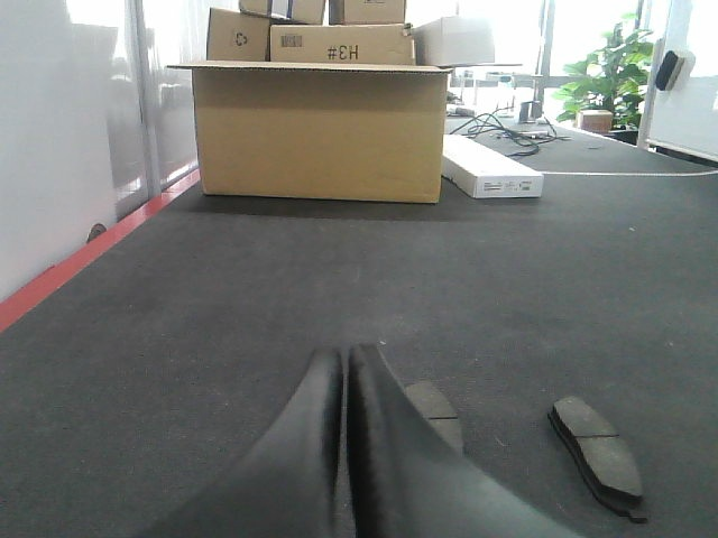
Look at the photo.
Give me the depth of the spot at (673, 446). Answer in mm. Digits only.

393

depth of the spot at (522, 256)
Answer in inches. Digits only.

30.2

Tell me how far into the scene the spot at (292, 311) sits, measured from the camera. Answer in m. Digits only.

0.590

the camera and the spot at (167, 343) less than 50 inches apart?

yes

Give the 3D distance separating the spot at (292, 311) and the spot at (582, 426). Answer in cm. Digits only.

30.2

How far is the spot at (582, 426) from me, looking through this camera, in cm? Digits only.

39.5

